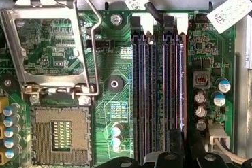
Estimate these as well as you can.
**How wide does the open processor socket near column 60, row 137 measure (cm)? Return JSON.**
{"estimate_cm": 4.0}

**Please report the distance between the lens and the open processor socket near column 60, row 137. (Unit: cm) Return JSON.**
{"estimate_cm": 18.6}

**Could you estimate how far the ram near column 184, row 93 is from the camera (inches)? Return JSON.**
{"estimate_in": 6.4}

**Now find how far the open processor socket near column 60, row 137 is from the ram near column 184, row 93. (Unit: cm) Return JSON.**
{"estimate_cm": 9.4}

